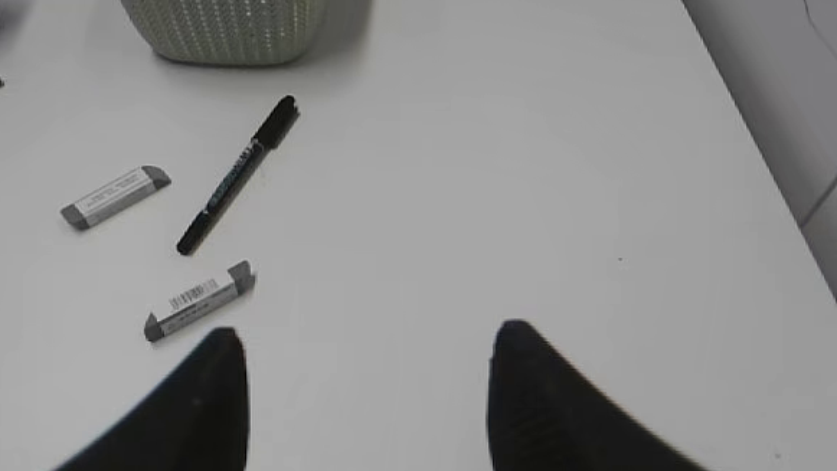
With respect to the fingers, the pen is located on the left.
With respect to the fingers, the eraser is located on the left.
